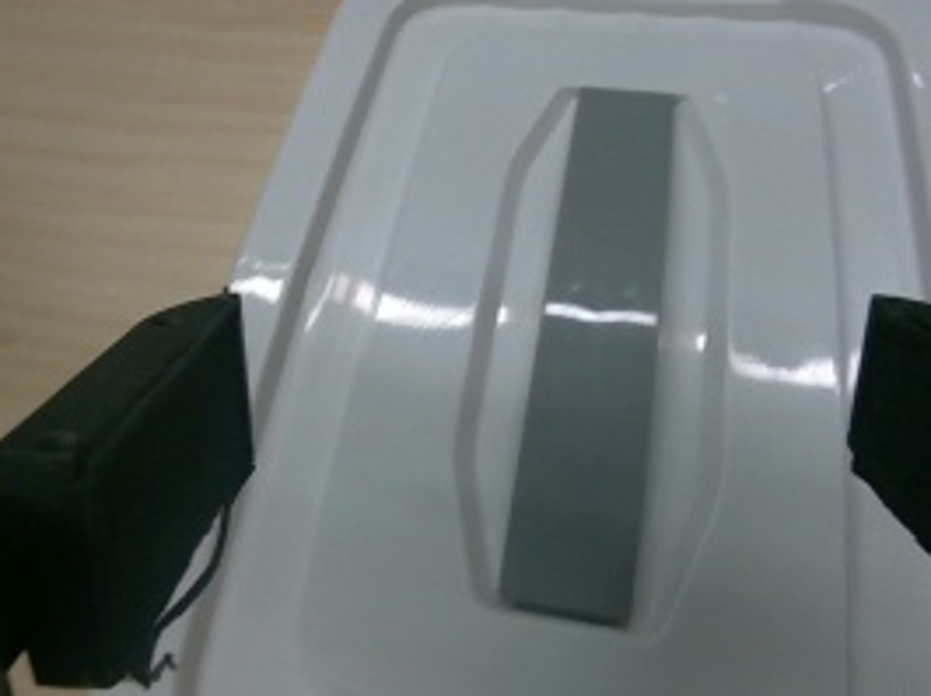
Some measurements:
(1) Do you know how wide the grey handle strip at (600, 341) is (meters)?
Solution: 0.025 meters
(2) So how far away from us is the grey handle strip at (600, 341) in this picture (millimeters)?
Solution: 163 millimeters
